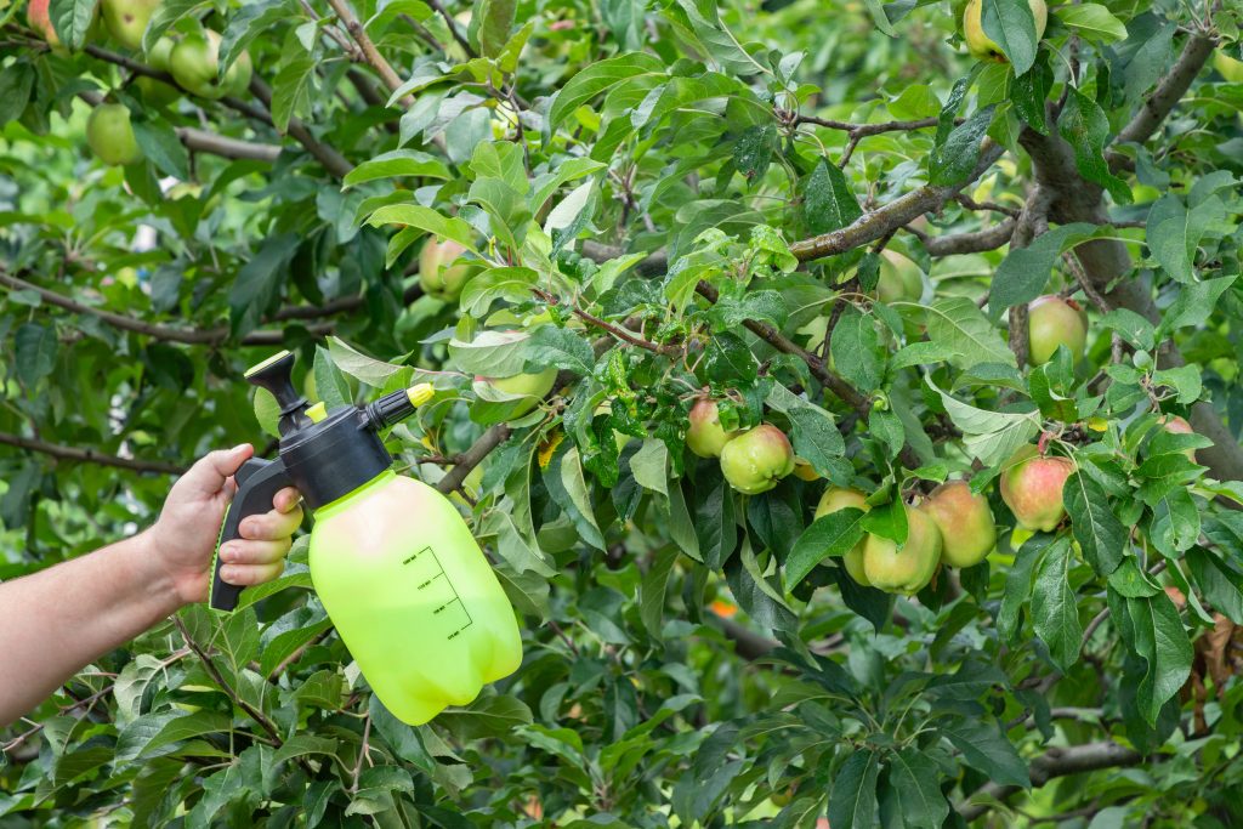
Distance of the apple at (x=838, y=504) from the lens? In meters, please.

1.577 meters

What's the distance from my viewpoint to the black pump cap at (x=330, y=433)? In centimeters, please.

140.6 centimeters

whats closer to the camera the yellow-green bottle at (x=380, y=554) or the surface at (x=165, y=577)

the yellow-green bottle at (x=380, y=554)

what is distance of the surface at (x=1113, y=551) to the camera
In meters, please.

1.476 meters

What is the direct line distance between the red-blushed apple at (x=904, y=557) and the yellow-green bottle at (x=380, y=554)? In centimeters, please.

42.1 centimeters

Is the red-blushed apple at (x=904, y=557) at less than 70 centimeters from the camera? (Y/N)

N

